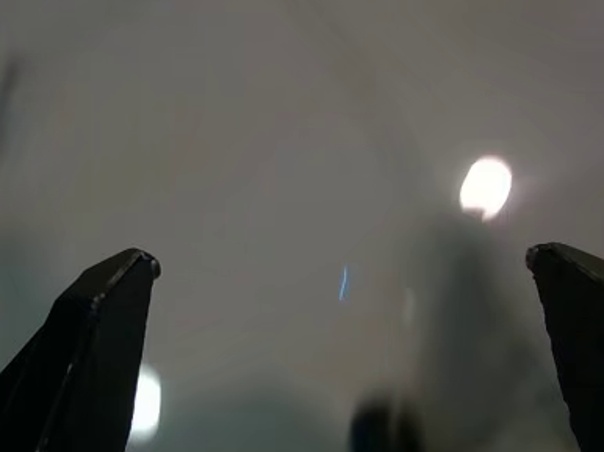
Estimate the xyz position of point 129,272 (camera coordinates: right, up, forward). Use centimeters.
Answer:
(-2.7, -0.7, 10.1)

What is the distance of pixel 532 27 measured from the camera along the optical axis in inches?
32.76

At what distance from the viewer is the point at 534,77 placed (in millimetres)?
835

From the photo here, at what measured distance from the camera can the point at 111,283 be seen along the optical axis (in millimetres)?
94

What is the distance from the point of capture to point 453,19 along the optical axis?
32.83 inches

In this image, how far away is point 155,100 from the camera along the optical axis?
2.751 ft

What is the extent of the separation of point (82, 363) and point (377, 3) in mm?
831

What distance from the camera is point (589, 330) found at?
94 mm

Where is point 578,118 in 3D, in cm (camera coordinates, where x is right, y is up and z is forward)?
(36.8, 14.4, 83.7)

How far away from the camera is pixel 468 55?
0.83 meters

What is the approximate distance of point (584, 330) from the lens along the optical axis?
0.10 meters

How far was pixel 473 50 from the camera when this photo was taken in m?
0.83

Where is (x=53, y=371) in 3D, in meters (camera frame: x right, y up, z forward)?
(-0.030, -0.018, 0.078)
